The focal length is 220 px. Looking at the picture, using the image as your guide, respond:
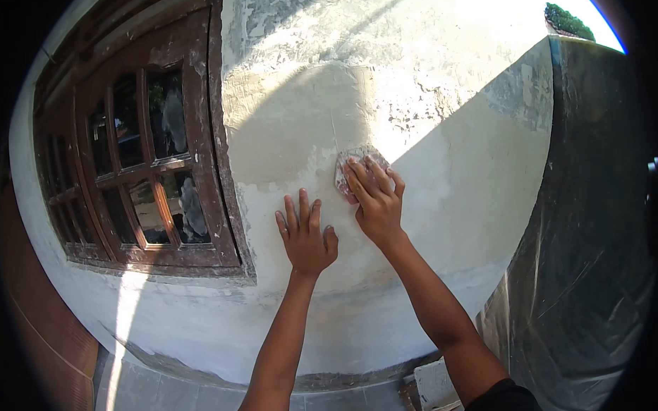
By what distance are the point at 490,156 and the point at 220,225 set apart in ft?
2.114

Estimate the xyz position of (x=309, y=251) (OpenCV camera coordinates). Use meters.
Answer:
(-0.038, 0.088, 0.406)

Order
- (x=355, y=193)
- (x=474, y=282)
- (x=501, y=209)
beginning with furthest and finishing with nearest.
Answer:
(x=474, y=282) > (x=501, y=209) > (x=355, y=193)

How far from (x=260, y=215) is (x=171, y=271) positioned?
14.80 inches

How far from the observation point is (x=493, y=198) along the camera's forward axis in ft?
1.459

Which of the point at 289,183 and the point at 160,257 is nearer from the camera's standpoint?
the point at 289,183

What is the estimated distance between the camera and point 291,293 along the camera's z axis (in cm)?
39.0

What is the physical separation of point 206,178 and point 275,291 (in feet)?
1.022

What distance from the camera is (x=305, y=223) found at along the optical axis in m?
0.398

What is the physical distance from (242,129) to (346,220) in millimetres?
259

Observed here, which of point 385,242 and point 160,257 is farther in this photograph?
point 160,257

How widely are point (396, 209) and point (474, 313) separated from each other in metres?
0.871

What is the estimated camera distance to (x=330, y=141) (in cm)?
35.8

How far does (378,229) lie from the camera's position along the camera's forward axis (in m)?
0.356

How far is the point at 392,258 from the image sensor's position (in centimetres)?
35.8

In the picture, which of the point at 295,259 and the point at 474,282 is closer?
the point at 295,259

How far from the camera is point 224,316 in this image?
0.534m

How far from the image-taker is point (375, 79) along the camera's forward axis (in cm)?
31.6

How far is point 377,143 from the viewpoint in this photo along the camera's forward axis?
36.7 cm

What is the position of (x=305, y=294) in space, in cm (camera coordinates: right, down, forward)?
(-4.5, 17.1, 39.2)

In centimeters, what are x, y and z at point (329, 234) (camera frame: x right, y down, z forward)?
(0.1, 5.7, 41.8)

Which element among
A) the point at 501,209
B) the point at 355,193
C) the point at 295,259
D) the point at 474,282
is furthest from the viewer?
the point at 474,282

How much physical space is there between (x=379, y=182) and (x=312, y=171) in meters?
0.117
